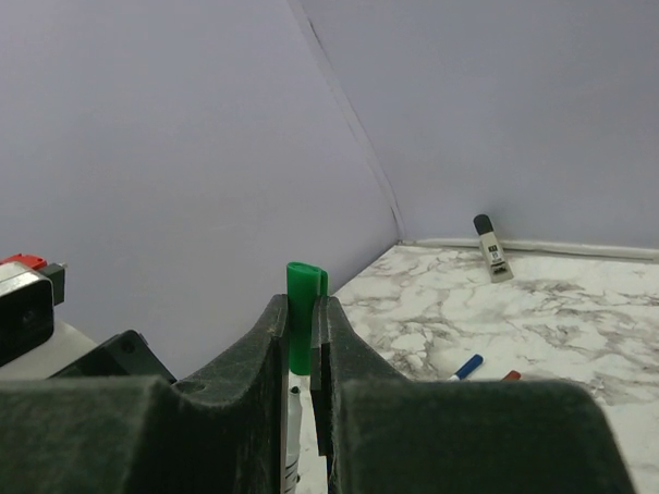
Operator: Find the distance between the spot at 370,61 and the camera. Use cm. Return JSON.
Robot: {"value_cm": 79.2}
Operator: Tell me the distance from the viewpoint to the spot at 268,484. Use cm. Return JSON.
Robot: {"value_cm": 6.9}
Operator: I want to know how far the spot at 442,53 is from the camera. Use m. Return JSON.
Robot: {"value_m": 0.672}
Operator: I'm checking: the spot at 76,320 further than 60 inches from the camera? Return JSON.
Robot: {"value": false}
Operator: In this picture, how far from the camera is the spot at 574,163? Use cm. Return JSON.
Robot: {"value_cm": 61.2}
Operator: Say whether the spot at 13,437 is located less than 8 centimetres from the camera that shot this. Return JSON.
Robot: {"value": true}
